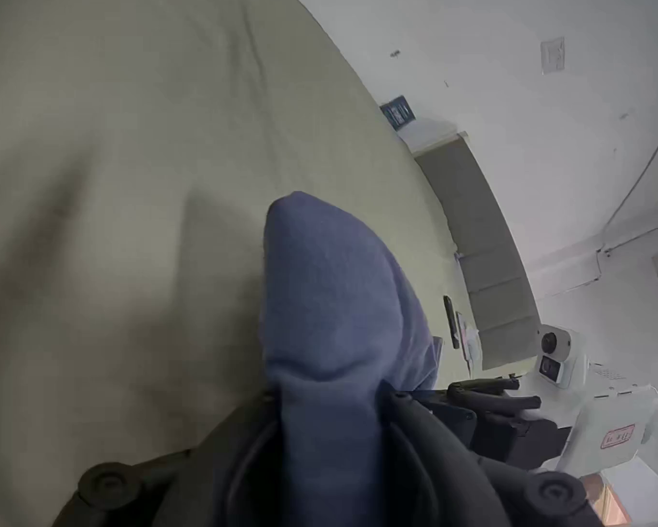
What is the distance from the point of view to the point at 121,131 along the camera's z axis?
8.8cm

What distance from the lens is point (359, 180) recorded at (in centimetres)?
36.0

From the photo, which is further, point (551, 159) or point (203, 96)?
point (551, 159)

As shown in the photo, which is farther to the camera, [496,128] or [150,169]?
[496,128]

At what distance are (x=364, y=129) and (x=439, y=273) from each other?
429mm

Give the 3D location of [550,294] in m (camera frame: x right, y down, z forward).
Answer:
(4.343, 0.595, 4.178)

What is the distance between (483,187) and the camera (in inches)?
44.89

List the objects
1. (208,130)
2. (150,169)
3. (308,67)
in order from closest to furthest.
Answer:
(150,169)
(208,130)
(308,67)

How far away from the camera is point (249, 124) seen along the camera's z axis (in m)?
0.174

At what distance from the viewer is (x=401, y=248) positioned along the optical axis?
447 millimetres

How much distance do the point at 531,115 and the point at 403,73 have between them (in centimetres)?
89.0

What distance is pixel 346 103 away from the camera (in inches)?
19.14

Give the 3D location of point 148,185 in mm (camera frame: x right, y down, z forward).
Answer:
(-77, -34, 98)

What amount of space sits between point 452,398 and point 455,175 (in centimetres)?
131.3

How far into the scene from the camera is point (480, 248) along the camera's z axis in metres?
1.073

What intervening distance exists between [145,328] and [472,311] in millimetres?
1156

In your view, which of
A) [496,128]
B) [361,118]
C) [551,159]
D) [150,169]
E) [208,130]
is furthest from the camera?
[551,159]

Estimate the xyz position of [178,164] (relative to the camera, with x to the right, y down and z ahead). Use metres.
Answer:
(-0.073, -0.048, 0.114)

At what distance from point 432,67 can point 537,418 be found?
4.313 ft

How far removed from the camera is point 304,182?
217 millimetres

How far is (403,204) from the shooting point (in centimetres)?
58.3

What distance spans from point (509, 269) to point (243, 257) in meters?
1.168
